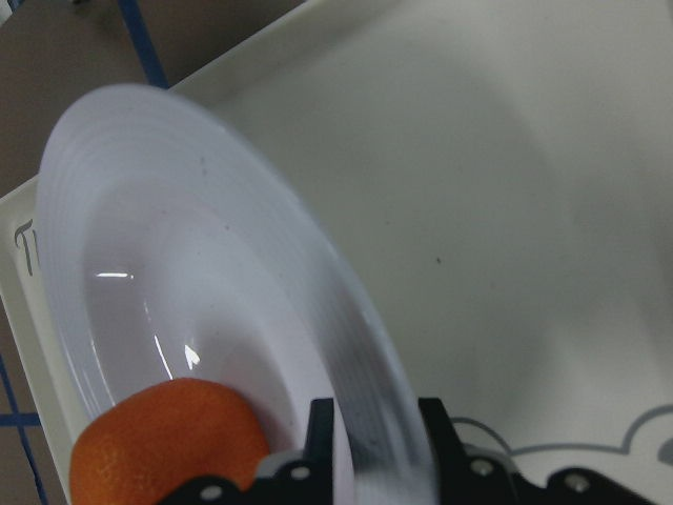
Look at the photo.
Looking down from my wrist, is the orange off to my left?
A) No
B) Yes

B

Would the orange remain out ahead of the end effector after it moves 0.03 m forward?
A) Yes
B) No

B

